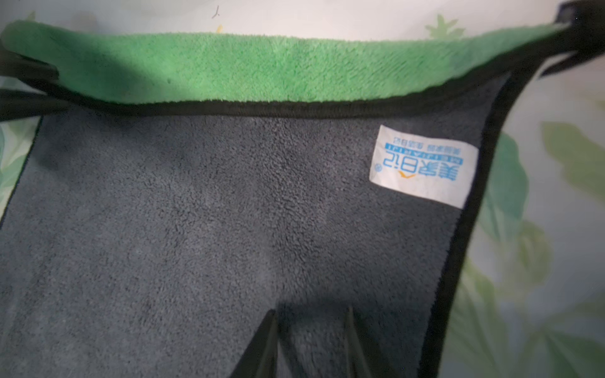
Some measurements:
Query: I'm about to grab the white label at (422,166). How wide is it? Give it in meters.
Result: around 0.03 m
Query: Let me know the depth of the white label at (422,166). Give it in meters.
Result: around 0.10 m
